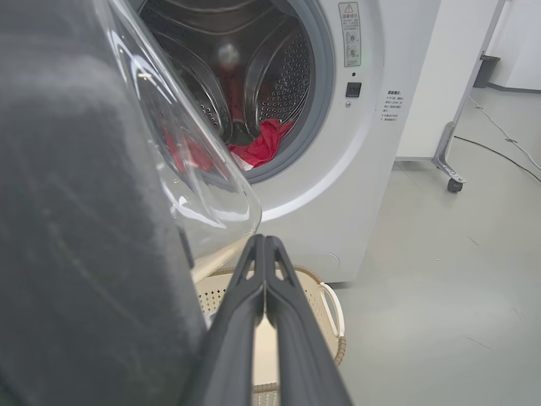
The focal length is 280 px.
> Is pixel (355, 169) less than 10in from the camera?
No.
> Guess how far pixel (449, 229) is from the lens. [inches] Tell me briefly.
Looks like 36.1in.
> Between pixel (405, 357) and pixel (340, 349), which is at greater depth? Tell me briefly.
Pixel (405, 357), I'd say.
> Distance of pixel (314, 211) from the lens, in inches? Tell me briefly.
Close to 21.0in.
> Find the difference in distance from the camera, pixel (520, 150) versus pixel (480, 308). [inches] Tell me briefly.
Estimated 33.6in.
